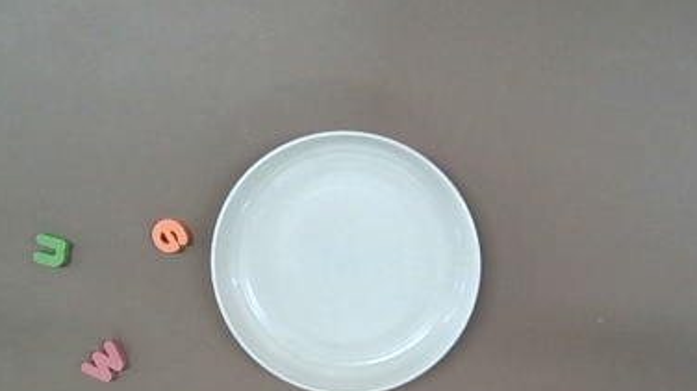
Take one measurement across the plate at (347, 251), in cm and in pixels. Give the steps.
True size ≈ 19.9 cm
Edge pixels: (212, 264), (479, 264)
Size in pixels = 479 − 212 = 267 px
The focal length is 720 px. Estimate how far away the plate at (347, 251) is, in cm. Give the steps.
Distance = focal length × true size ÷ size in pixels = 720 × 19.9 ÷ 267 = 53.7 cm
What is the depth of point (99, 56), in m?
0.525
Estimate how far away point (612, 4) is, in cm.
50.3
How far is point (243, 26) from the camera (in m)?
0.516
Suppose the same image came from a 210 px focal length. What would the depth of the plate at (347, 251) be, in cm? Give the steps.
Distance = focal length × true size ÷ size in pixels = 210 × 19.9 ÷ 267 = 15.7 cm
